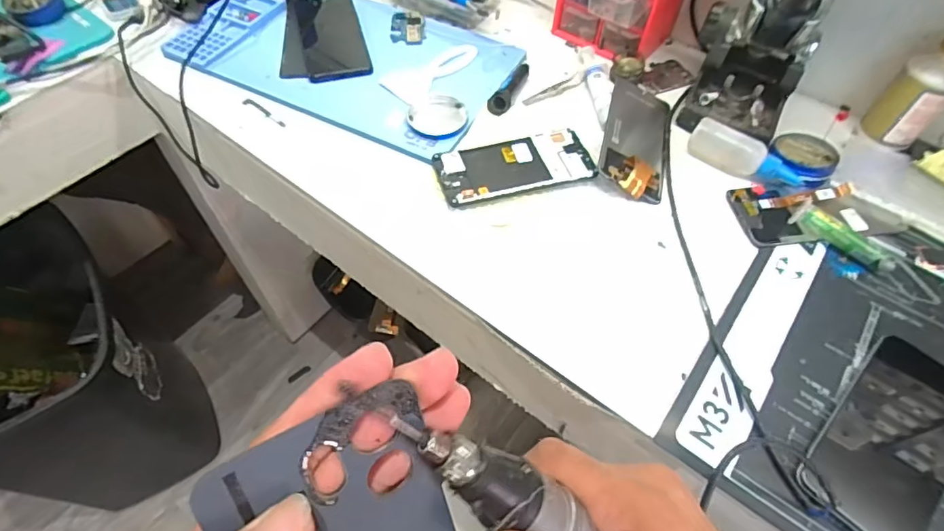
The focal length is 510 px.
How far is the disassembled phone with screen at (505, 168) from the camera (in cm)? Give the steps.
Opposite edges: (438, 182), (587, 150)
Actual span ≈ 15.1 cm
Span in pixels = √((587 - 438)² + (182 - 150)²) = 152 px
Depth = focal length · actual span / span in pixels = 510 · 15.1 / 152 = 50.7 cm
